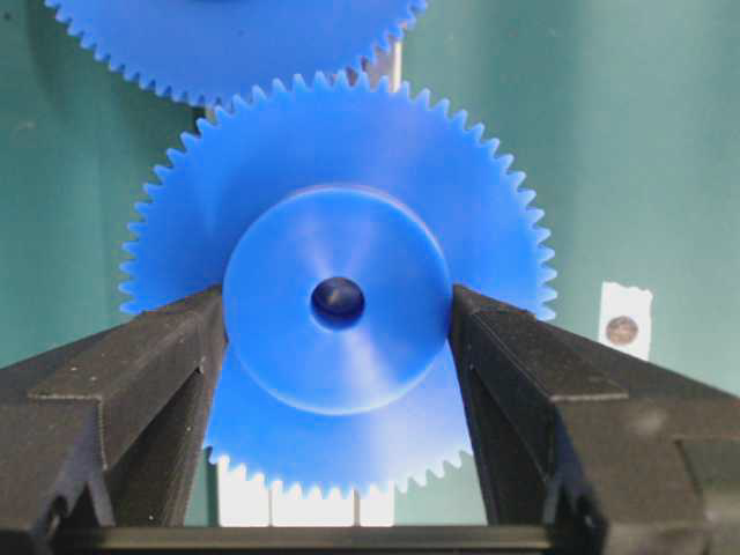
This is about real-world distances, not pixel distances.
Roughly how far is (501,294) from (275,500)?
131 mm

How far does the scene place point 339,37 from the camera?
0.188 meters

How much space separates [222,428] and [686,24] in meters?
0.186

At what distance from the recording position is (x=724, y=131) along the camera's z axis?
0.232 meters

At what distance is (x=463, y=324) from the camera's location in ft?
0.476

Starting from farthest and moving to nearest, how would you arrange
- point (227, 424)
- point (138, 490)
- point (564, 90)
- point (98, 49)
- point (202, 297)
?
point (564, 90) > point (98, 49) > point (227, 424) > point (202, 297) > point (138, 490)

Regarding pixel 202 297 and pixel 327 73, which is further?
pixel 327 73

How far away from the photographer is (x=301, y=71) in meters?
0.190

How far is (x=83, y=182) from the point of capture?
24.7 cm

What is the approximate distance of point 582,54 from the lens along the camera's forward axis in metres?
0.232

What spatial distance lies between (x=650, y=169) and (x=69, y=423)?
0.201 m

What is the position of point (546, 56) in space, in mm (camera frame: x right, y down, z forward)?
(60, -69, 233)

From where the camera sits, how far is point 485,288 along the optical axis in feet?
0.531

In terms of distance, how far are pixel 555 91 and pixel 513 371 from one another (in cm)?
14.9

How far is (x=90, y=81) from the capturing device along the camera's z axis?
244 millimetres

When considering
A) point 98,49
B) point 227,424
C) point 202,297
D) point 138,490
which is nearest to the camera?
point 138,490

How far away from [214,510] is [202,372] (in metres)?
0.137

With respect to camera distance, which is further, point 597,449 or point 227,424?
point 227,424

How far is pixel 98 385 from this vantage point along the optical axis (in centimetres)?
9.6

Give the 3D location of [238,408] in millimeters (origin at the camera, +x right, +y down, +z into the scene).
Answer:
(-27, 31, 166)

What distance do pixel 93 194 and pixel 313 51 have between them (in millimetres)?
102

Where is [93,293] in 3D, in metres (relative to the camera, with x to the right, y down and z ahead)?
(-0.090, 0.007, 0.251)

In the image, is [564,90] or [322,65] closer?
[322,65]
